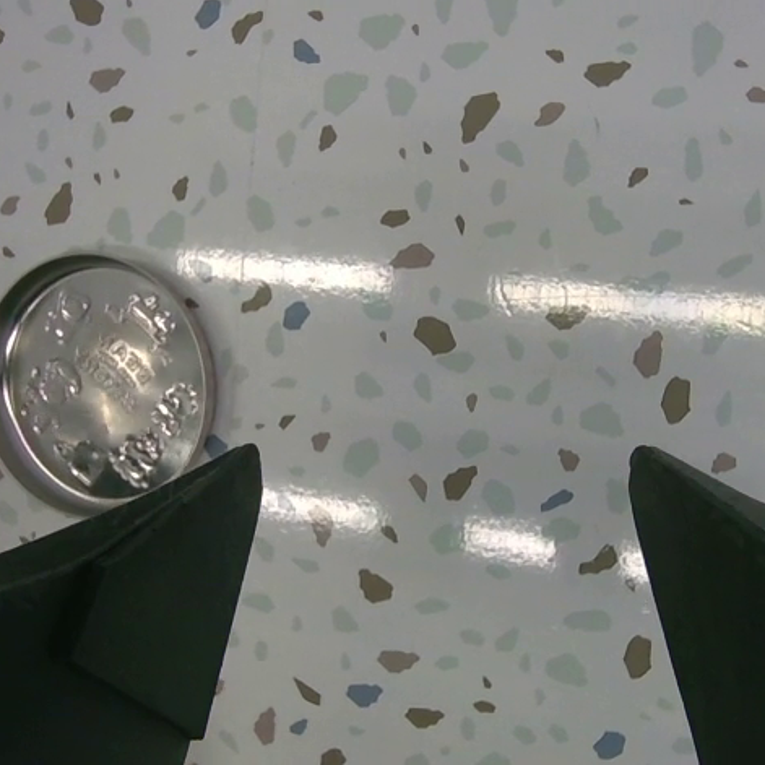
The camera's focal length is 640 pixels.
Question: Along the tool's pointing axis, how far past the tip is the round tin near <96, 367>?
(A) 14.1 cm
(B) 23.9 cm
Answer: A

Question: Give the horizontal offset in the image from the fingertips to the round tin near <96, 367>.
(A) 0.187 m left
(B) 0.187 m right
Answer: A

